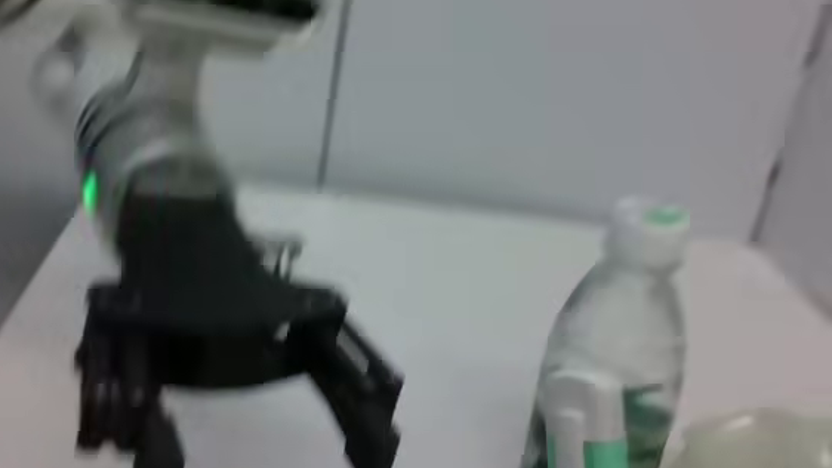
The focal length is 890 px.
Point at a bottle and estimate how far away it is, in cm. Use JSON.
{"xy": [619, 323], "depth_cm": 37.4}
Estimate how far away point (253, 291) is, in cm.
33.1
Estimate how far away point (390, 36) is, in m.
0.785
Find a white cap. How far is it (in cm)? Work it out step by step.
Location: (649, 230)
Edges: (639, 266), (656, 200)
Span in pixels = √((656 − 639)² + (266 − 200)²) = 68 px
Real span ≈ 3.0 cm
Distance = focal length × real span ÷ span in pixels = 890 × 3.0 ÷ 68 = 39.3 cm
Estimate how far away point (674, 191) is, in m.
0.822
